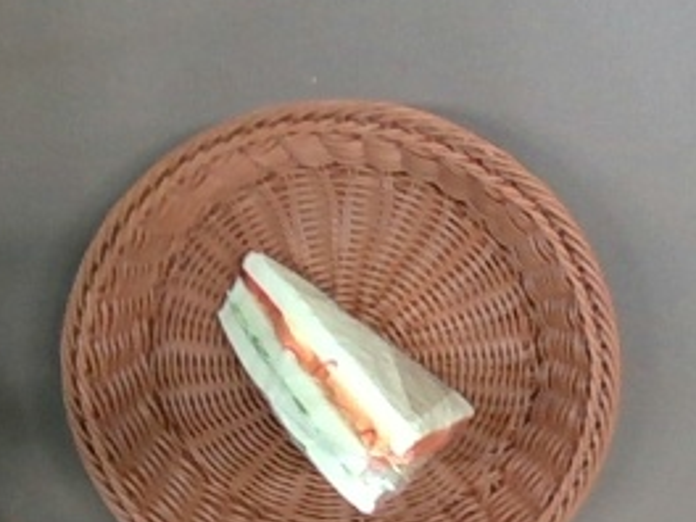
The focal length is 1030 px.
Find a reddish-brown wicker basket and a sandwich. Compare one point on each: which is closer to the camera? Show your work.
Reddish-brown wicker basket: at (388, 204), depth ≈ 54.9 cm
Sandwich: at (359, 407), depth ≈ 48.2 cm
Comparison: 48.2 < 54.9
Closer to the camera: sandwich
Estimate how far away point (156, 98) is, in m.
0.55
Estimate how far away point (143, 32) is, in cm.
54.1
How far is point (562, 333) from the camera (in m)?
0.55
